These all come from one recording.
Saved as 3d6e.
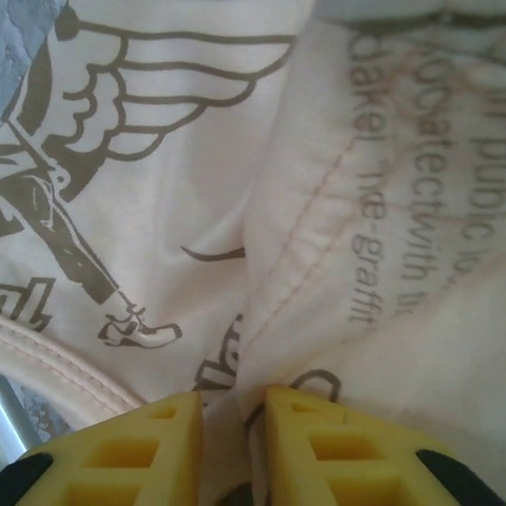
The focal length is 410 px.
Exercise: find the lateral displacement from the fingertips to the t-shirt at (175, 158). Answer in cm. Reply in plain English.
Taken left-right from the claw, the t-shirt at (175, 158) is located 1.5 cm to the left.
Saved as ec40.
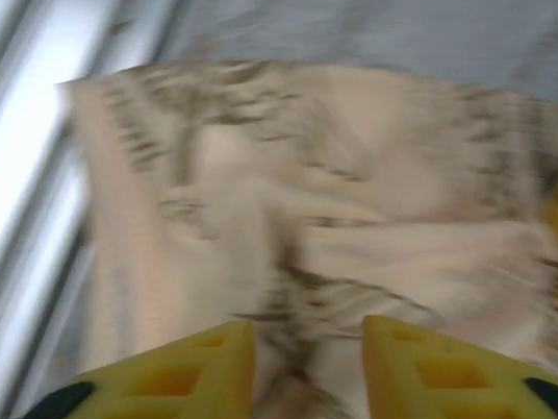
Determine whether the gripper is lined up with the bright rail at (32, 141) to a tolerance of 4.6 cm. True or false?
false
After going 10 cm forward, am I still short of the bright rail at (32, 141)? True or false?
false
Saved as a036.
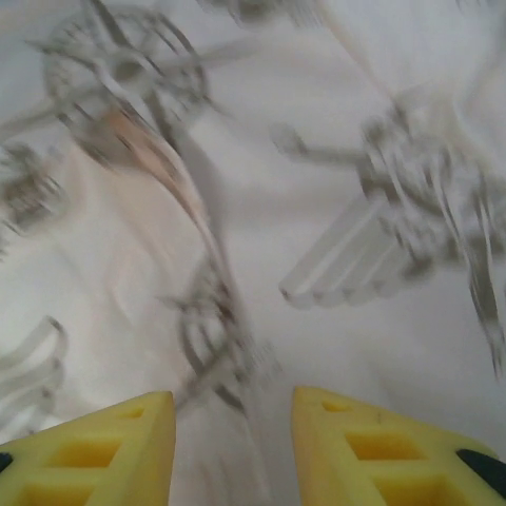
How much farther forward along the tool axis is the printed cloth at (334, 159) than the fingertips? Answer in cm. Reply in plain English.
Ignoring sideways offset, the printed cloth at (334, 159) is ahead of the fingertips along the gripper's pointing direction by 11.2 cm.
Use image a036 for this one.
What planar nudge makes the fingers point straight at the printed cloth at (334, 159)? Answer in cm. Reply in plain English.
The sideways and vertical offset from the gripper's axis to the printed cloth at (334, 159) is 4.6 cm to the right and 3.2 cm up.
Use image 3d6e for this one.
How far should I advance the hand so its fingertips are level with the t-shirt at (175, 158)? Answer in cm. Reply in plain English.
The t-shirt at (175, 158) lies ahead of the gripper tips, along the gripper axis, by 3.6 cm.
